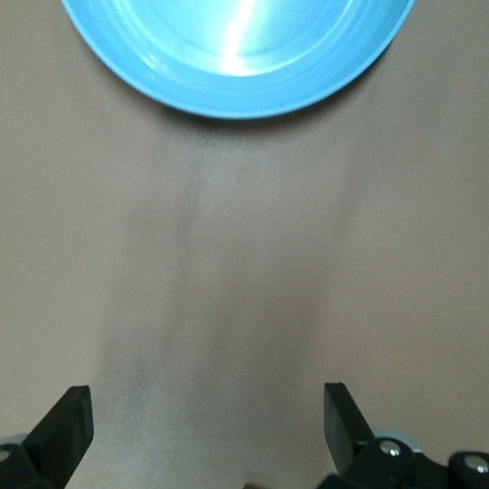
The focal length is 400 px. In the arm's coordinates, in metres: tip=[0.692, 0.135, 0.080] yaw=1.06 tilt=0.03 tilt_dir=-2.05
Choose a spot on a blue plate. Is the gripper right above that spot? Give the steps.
Blue plate: pixel (215, 58)
Spot straight below the gripper: (219, 325)
Offset right in the picture: about 0.001 m
Offset up in the picture: about 0.159 m
Picture right, in the arm's axes = (cos(yaw), sin(yaw)) = (cos(1.06), sin(1.06)) = (0.489, 0.872)
Picture up, in the arm's axes = (-sin(yaw), cos(yaw)) = (-0.872, 0.489)
Move = offset right * picture right + offset up * picture up = 0.001 * (0.489, 0.872) + 0.159 * (-0.872, 0.489) = (-0.138, 0.079) m
New position = tip + move = (0.692, 0.135) + (-0.138, 0.079) = (0.554, 0.214) m
Length of the move = sqrt((-0.138)^2 + 0.079^2) = 0.159 m
Lined up (within 0.02 m)? 0.159 >= 0.02, so no
